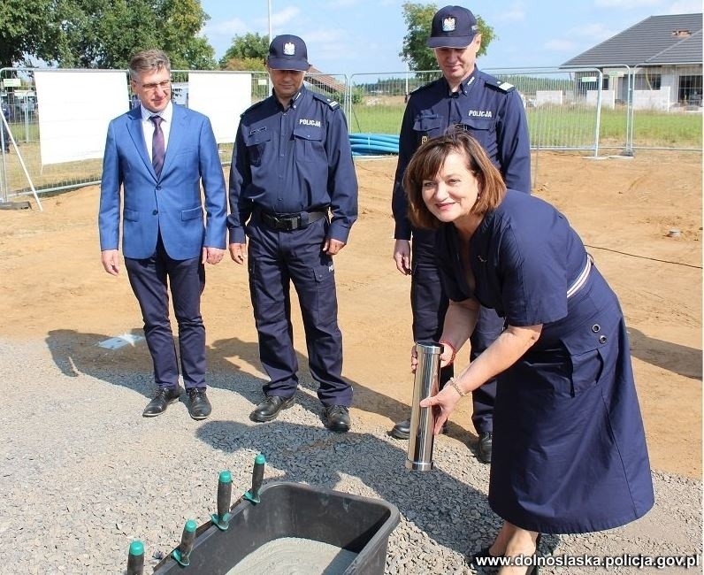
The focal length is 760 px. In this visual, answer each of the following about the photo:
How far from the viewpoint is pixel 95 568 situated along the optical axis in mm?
3238

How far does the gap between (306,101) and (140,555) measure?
295cm

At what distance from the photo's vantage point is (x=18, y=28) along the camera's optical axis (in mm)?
27062

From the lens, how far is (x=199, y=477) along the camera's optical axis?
398 centimetres

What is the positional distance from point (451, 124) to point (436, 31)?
500 mm

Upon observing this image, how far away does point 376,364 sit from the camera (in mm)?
5914

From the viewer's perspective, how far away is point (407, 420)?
15.4 feet

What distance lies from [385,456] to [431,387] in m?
1.41

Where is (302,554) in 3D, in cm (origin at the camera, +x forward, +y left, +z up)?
(326, 21, -115)

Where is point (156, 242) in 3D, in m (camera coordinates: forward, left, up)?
(4.67, 1.21, 0.28)

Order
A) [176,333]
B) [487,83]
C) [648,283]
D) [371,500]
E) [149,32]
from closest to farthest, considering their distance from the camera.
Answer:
[371,500], [487,83], [176,333], [648,283], [149,32]

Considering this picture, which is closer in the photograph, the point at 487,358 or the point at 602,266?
the point at 487,358

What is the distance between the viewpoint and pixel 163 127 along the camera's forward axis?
4680mm

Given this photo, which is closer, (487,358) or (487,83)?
(487,358)

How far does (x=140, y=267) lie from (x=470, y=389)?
9.21ft

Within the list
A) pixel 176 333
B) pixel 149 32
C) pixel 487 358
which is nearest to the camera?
pixel 487 358

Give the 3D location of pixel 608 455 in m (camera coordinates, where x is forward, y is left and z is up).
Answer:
(2.82, -0.95, -0.62)

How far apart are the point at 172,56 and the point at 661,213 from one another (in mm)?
34856

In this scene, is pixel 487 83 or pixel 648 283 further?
pixel 648 283

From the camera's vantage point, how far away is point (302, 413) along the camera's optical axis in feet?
16.0

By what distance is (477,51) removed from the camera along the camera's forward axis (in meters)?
4.12

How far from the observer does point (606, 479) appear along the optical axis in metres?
2.82

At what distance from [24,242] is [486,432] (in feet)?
26.2
